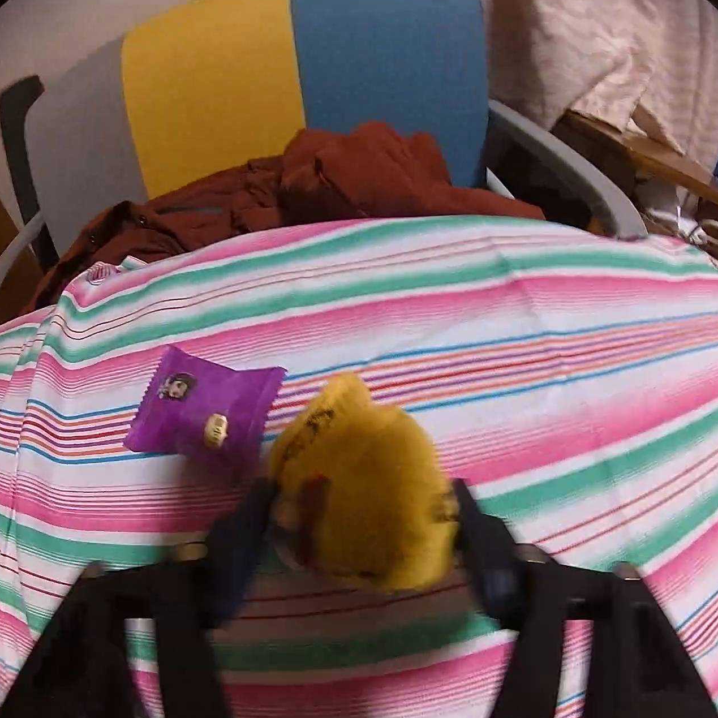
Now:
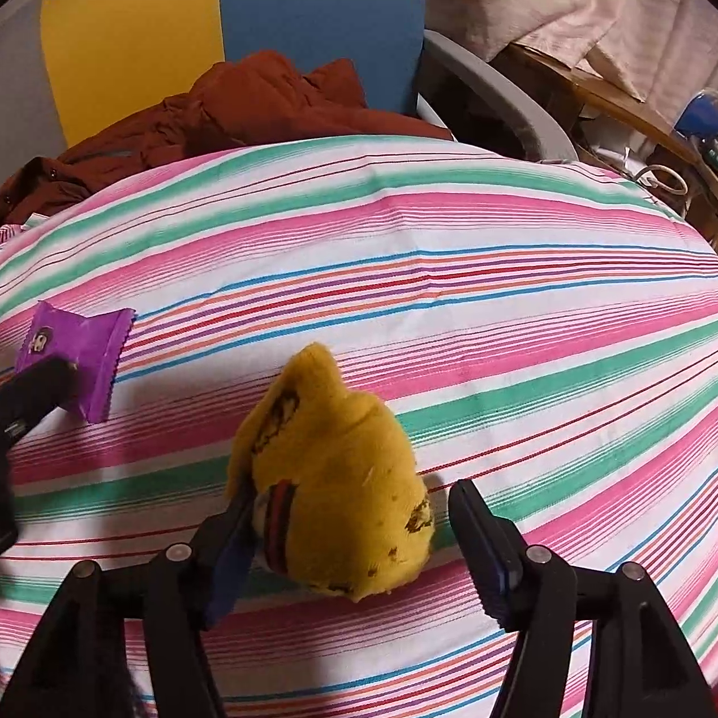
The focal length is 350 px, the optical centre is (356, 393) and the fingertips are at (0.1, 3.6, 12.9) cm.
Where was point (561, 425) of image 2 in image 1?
[669, 481]
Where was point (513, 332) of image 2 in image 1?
[628, 403]
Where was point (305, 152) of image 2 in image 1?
[434, 229]
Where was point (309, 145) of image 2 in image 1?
[436, 222]
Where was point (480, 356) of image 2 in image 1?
[606, 425]
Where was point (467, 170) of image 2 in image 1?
[575, 254]
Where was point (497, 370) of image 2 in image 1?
[620, 437]
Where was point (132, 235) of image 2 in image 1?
[267, 293]
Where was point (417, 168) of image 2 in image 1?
[537, 252]
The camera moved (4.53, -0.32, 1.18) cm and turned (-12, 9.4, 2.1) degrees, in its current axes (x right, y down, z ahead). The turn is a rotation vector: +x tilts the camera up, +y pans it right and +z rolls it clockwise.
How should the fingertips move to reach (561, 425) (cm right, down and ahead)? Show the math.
In image 1: (669, 481)
Lens distortion: too large to triangulate
Depth ≈ 14.1 cm
Right of the camera ≈ 9.4 cm
Down from the camera ≈ 1.5 cm
From the fingertips = (right, down, depth) − fingertips = (9.4, 1.5, 14.1) − (0.1, 3.6, 12.9) = (9.3, -2.1, 1.2) cm
If I closed now, would that point be between the fingertips? no
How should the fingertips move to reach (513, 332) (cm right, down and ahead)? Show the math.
In image 1: (628, 403)
Lens distortion: too large to triangulate
Depth ≈ 15.3 cm
Right of the camera ≈ 7.5 cm
Down from the camera ≈ -2.9 cm
From the fingertips = (right, down, depth) − fingertips = (7.5, -2.9, 15.3) − (0.1, 3.6, 12.9) = (7.4, -6.5, 2.4) cm
If I closed now, would that point be between the fingertips? no
